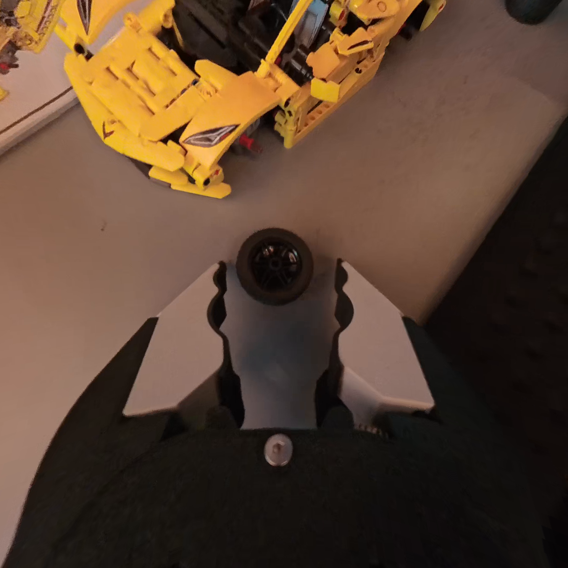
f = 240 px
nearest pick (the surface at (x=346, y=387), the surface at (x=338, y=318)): the surface at (x=346, y=387)
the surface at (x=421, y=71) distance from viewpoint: 20cm
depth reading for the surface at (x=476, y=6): 22cm
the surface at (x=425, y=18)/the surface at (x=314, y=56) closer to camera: the surface at (x=314, y=56)
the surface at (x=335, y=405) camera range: 15cm
